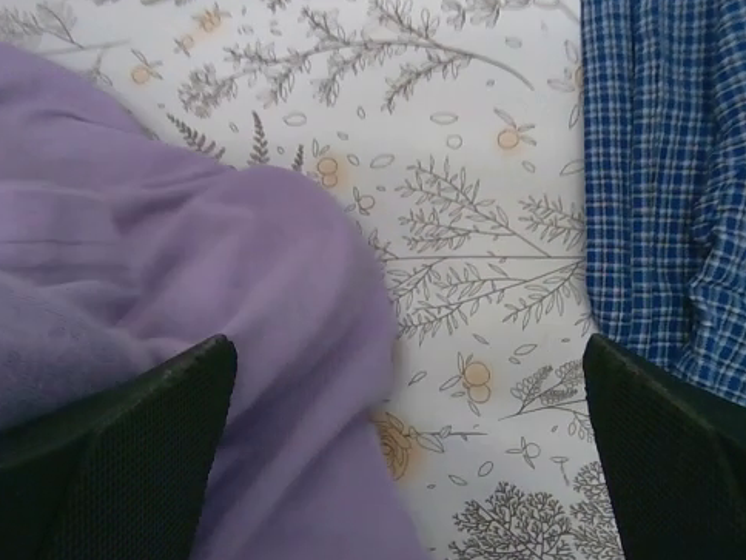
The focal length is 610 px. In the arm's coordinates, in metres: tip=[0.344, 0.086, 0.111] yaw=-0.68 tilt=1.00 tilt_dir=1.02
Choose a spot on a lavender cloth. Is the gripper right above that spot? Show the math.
Lavender cloth: at (88, 249)
Spot straight below the gripper: (457, 345)
Offset right in the picture ≈ -0.157 m
Offset up in the picture ≈ 0.040 m
Picture right, in the arm's axes = (cos(yaw), sin(yaw)) = (cos(-0.68), sin(-0.68)) = (0.778, -0.629)
Picture up, in the arm's axes = (-sin(yaw), cos(yaw)) = (0.629, 0.778)
Move = offset right × picture right + offset up × picture up = -0.157 × (0.778, -0.629) + 0.040 × (0.629, 0.778) = (-0.097, 0.130) m
Goal = tip + move = (0.344, 0.086) + (-0.097, 0.130) = (0.247, 0.216) m
Distance to move = √((-0.097)² + 0.130²) = 0.162 m
Lined up (within 0.02 m)? 0.162 ≥ 0.02, so no
